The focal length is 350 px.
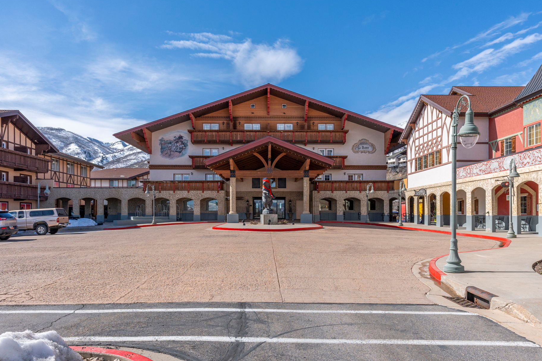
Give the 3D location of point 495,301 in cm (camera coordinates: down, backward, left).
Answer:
(215, -609, -399)

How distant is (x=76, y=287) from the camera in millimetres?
7673

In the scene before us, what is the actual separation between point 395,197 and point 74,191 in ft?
117

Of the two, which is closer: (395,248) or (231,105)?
(395,248)

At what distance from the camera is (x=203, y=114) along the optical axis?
41.4 meters

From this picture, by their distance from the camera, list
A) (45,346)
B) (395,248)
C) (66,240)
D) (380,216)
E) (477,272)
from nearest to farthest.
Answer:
(45,346) → (477,272) → (395,248) → (66,240) → (380,216)

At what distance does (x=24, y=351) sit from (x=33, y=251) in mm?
13146

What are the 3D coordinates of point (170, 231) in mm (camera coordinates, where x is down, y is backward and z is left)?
(3398, -23467, 6681)

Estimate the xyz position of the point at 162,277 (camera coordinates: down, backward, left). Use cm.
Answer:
(238, -866, 266)

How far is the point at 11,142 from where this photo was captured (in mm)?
36636

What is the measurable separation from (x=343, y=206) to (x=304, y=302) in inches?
1259

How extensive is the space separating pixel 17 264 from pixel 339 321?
10.2m

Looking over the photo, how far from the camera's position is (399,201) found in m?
32.5

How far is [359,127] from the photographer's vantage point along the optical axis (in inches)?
1645

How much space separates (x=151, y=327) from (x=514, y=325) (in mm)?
5432

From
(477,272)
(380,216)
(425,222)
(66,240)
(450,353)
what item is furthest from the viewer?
(380,216)

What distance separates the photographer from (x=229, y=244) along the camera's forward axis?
50.4ft

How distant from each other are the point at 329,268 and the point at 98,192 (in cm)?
3613

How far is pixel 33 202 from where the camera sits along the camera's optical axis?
129ft

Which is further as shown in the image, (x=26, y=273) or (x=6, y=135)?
(x=6, y=135)

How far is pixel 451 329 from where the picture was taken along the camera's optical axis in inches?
198

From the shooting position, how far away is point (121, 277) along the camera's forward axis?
860 centimetres
